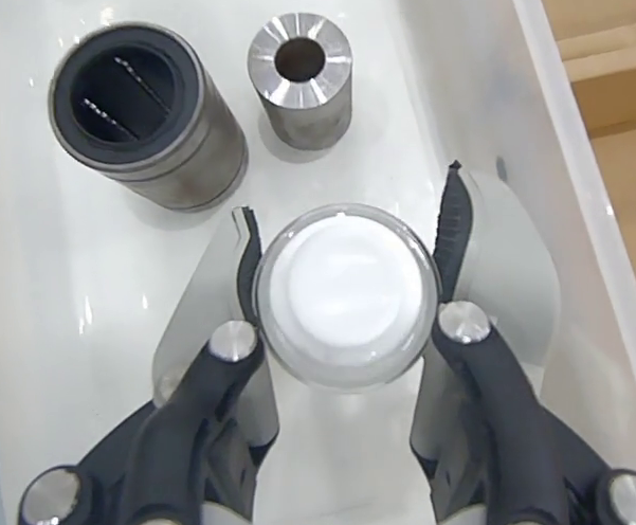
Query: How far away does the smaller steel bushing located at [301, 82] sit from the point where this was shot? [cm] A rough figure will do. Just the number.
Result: 19
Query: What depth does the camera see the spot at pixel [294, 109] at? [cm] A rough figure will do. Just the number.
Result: 18
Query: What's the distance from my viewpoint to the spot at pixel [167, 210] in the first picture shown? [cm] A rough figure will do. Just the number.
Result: 23
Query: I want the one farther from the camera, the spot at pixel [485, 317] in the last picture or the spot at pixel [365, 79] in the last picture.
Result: spot at pixel [365, 79] in the last picture
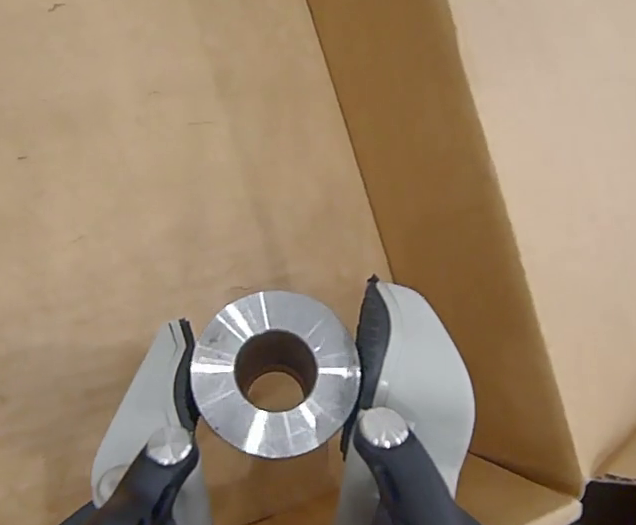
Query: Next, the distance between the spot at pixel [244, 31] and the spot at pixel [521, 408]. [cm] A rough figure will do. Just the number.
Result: 17
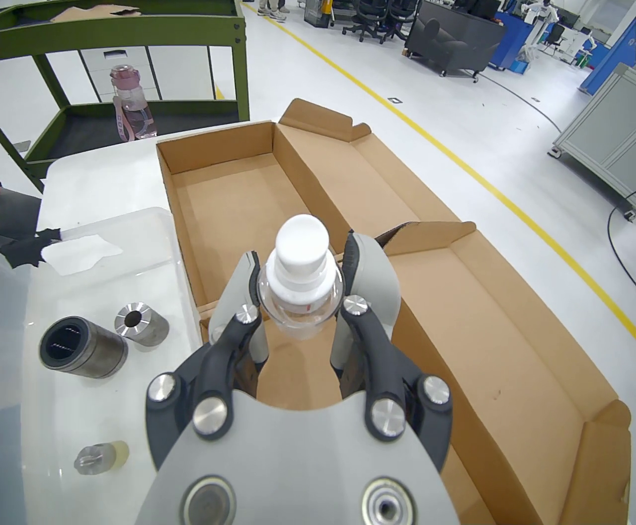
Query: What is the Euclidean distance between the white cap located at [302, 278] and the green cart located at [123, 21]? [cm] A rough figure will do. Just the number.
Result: 69
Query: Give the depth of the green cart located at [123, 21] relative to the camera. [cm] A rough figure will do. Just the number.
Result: 42
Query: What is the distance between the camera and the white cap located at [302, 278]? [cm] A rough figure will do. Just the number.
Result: 8
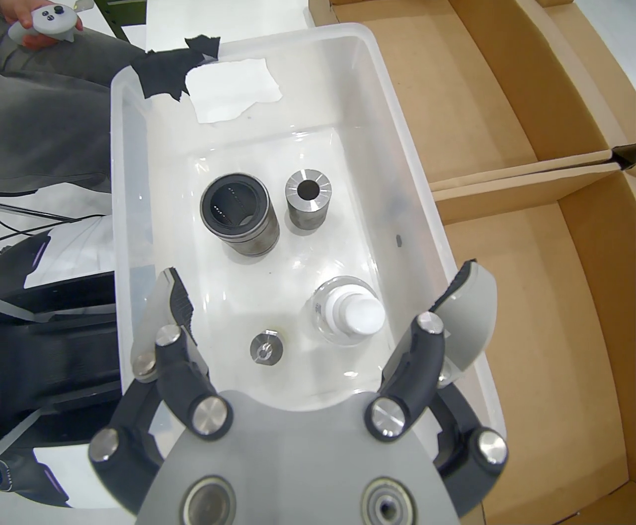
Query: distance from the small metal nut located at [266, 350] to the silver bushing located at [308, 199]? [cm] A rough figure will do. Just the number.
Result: 13
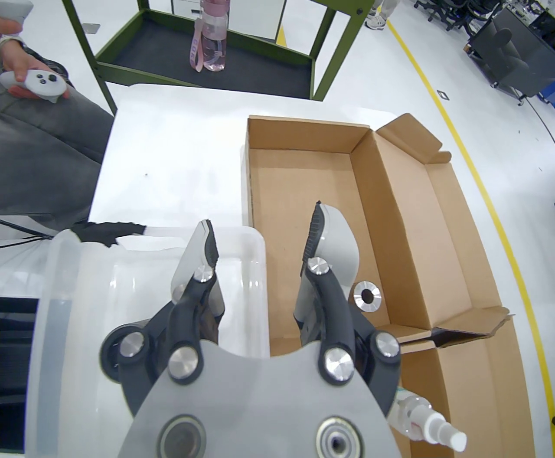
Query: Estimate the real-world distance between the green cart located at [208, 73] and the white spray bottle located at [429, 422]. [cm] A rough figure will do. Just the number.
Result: 91
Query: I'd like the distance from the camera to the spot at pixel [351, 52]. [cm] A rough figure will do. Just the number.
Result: 169
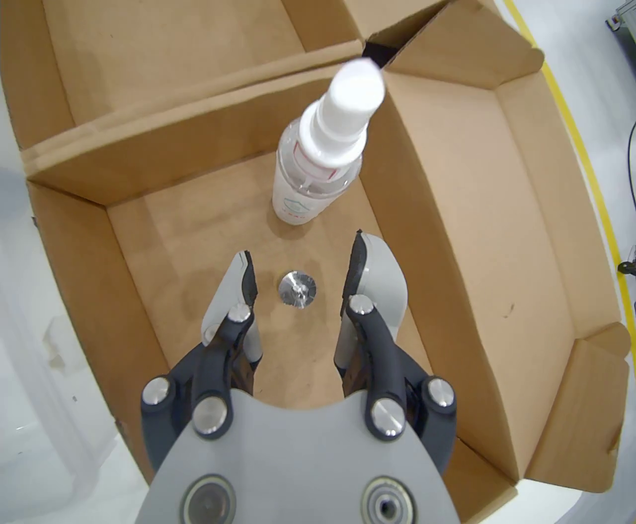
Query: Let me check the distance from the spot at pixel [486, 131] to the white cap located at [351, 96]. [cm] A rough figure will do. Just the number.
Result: 22
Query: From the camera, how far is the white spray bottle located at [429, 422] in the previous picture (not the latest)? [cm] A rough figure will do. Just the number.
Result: 16
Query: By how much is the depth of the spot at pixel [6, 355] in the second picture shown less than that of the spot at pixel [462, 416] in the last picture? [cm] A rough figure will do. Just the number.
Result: 4
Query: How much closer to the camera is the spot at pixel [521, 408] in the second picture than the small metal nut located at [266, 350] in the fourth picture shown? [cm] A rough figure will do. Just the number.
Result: 3
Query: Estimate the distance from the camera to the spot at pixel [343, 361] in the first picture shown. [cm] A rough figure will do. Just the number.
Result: 10
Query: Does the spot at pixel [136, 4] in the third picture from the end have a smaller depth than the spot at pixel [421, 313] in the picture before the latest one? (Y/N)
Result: N
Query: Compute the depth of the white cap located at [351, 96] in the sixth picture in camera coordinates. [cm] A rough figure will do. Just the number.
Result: 6
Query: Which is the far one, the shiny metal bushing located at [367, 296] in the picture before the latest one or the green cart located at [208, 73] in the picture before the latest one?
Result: green cart
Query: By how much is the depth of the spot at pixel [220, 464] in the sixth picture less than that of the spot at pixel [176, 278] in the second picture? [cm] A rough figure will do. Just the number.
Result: 12
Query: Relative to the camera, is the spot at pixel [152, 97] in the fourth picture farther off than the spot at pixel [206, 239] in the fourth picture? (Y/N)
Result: N
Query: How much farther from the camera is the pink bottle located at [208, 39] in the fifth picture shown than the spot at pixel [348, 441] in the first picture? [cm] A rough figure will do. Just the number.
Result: 39
